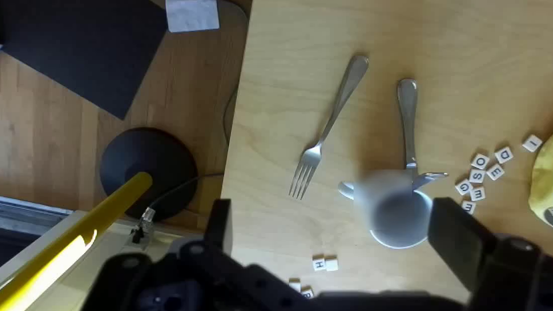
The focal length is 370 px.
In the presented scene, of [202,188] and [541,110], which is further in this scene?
[202,188]

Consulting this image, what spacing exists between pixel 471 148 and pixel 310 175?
0.732 feet

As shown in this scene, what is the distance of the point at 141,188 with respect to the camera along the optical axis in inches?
48.24

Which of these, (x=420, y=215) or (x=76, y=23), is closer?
(x=420, y=215)

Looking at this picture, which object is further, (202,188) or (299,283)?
(202,188)

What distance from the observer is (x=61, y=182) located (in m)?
1.40

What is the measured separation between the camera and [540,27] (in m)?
0.47

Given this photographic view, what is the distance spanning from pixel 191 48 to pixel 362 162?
909mm

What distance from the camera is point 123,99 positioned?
1.30 meters

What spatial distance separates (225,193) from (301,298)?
473 mm

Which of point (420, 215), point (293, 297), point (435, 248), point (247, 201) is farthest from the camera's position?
point (247, 201)

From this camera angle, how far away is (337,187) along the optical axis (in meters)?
0.54

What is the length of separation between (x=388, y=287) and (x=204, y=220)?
3.158 ft

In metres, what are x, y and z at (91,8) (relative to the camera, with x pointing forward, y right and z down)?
(1.210, -0.606, -0.482)

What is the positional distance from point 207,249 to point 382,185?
395 mm

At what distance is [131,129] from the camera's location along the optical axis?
1.32 m

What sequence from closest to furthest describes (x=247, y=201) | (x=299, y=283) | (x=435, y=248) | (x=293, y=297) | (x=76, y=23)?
(x=293, y=297), (x=435, y=248), (x=247, y=201), (x=299, y=283), (x=76, y=23)

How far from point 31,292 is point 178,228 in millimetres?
747

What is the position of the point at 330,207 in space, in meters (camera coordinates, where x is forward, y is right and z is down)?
(0.552, 0.080, 0.078)

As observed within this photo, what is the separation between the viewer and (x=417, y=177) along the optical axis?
531mm

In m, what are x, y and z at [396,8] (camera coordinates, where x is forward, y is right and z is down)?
(0.473, 0.149, -0.184)

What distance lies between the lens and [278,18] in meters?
0.48

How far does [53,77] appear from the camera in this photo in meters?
1.28
